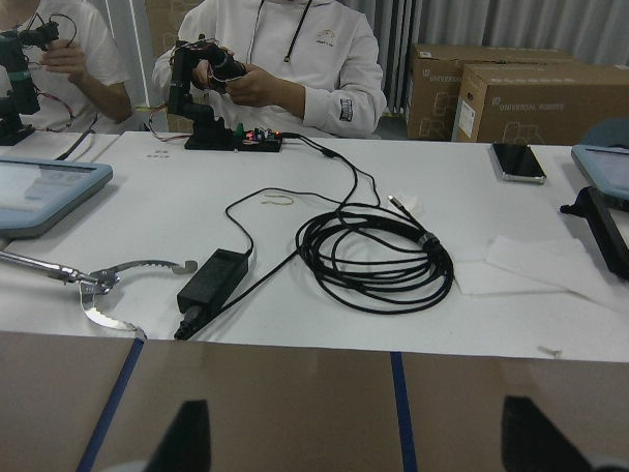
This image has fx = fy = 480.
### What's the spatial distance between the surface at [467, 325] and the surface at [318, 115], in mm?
774mm

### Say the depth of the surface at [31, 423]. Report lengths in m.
0.379m

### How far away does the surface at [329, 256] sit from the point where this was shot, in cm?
68.4cm

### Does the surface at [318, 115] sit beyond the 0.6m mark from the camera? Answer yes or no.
Yes

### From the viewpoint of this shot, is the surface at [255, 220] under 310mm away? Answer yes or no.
No

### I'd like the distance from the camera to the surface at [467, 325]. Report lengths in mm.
576mm

